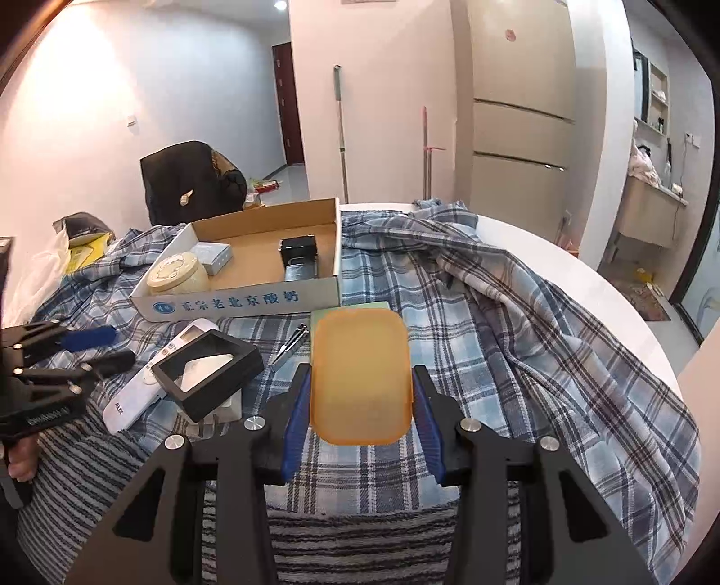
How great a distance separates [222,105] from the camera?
7.199 ft

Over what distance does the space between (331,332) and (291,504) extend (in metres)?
0.109

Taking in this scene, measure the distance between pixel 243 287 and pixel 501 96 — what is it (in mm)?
1236

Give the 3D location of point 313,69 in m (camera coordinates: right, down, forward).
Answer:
(-0.264, -1.358, 1.191)

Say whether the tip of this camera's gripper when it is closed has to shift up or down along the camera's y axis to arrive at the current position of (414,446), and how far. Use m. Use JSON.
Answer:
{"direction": "down", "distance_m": 0.053}

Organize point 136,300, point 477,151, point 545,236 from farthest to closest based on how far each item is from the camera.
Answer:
point 545,236 > point 477,151 > point 136,300

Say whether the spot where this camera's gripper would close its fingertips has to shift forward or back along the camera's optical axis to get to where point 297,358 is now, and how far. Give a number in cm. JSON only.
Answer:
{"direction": "forward", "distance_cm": 8.6}

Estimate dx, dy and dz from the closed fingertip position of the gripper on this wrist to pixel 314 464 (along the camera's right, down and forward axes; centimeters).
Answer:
(-2.8, 6.4, 1.8)

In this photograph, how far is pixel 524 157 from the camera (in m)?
0.954

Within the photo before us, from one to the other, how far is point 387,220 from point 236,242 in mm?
217

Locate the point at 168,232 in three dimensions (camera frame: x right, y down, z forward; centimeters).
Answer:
(-33.7, -12.1, 39.7)

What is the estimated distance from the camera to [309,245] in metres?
0.294

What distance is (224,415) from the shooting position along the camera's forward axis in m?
0.163

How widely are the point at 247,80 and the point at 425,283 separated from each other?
389.6 centimetres

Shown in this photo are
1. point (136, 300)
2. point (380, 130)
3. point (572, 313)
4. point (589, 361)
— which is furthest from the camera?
point (380, 130)

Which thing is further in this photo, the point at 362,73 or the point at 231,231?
the point at 362,73

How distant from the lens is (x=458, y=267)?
255 mm

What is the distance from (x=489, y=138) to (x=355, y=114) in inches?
31.98

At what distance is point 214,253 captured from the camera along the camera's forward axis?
0.318 m

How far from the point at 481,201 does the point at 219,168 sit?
139.5 cm

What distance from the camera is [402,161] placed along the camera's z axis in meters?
1.503

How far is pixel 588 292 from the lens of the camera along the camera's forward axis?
0.831 feet

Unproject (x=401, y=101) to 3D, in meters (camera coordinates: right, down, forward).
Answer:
(0.242, -1.138, 1.268)

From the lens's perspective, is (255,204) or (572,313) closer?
(572,313)

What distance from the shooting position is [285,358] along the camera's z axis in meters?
0.210

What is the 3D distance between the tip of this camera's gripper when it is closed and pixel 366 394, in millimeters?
24

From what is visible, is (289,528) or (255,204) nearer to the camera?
(289,528)
